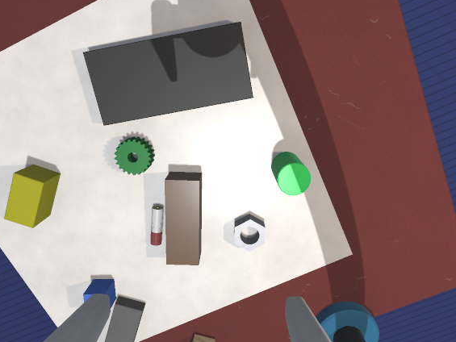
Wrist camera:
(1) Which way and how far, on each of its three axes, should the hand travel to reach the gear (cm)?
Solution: left 10.4 cm; up 1.1 cm; forward 30.5 cm
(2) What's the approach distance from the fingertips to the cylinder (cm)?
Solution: ~25.5 cm
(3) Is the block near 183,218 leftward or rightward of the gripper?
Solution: left
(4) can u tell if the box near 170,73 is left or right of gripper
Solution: left
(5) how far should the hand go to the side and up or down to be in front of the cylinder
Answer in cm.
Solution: right 7.9 cm; up 0.3 cm
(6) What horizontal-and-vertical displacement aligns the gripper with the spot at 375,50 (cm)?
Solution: right 18.3 cm; up 13.6 cm
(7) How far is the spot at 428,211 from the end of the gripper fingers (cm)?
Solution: ~43.0 cm
